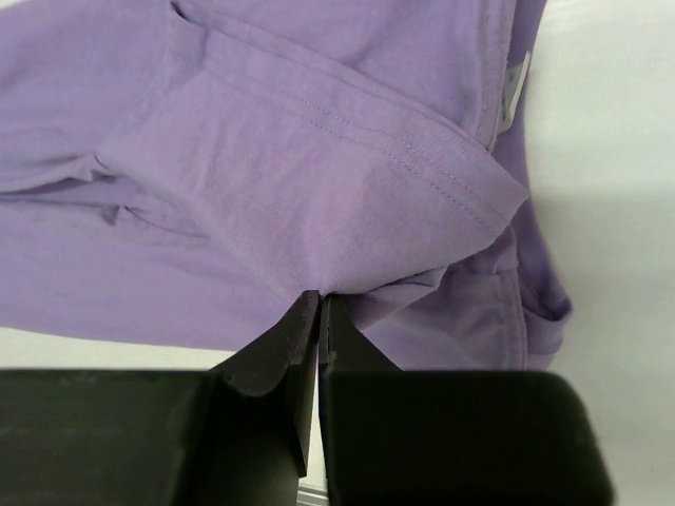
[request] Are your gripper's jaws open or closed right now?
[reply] My gripper's jaws are closed.
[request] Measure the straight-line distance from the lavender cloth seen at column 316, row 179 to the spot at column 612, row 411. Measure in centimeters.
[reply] 18.8
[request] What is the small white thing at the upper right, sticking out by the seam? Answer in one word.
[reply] Tag
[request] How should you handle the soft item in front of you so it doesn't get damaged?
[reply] Lift slowly, without yanking.
